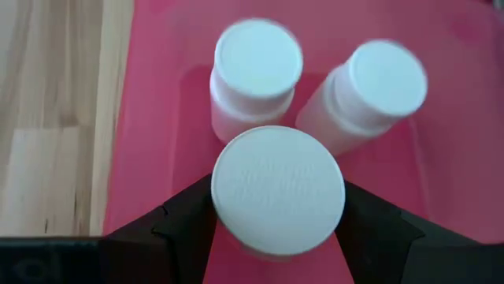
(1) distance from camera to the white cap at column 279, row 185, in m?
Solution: 0.081 m.
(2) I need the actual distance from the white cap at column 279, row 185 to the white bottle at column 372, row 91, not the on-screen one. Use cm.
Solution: 6.3 cm.
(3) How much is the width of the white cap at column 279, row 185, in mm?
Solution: 41 mm.
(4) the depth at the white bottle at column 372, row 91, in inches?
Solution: 4.3 in.
